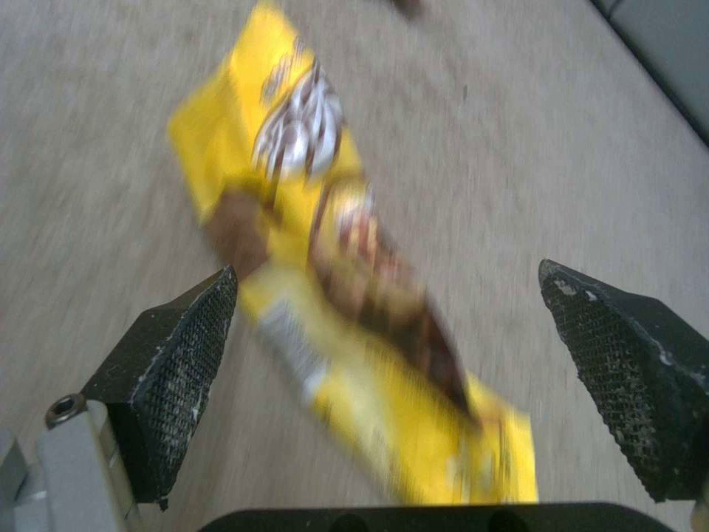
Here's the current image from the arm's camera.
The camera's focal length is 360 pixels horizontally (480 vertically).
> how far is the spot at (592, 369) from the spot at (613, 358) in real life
I'd say 0.010 m.
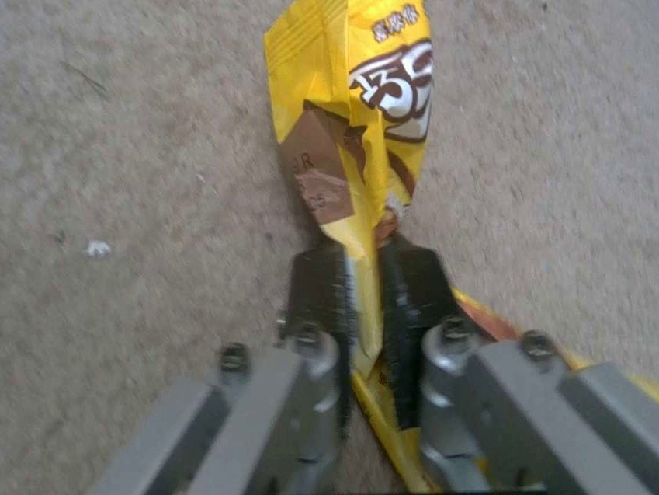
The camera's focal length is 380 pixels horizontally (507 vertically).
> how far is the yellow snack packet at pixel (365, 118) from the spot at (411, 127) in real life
I'd say 0.015 m.
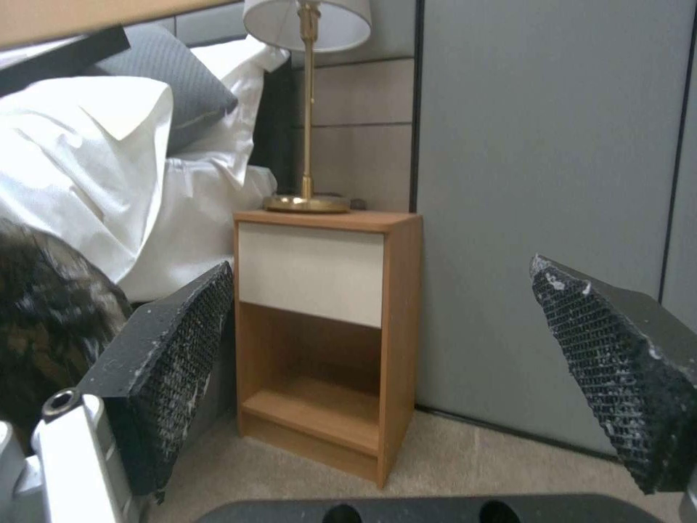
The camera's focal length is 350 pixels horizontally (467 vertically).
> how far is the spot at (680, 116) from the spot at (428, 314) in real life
I'd say 0.699 m.
